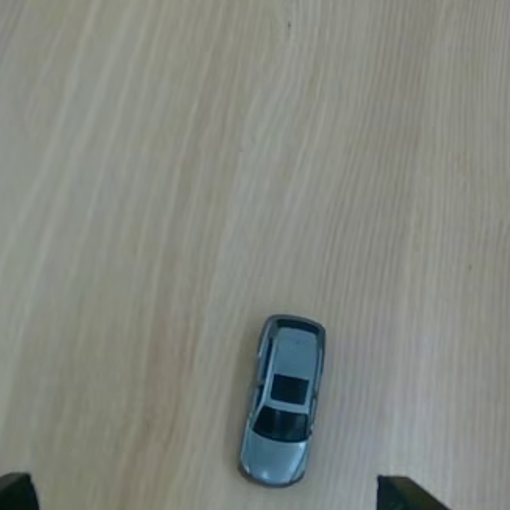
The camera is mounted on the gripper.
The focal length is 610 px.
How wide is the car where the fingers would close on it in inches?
1.0 inches
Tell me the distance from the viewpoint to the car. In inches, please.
9.3 inches
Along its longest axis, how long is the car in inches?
2.6 inches
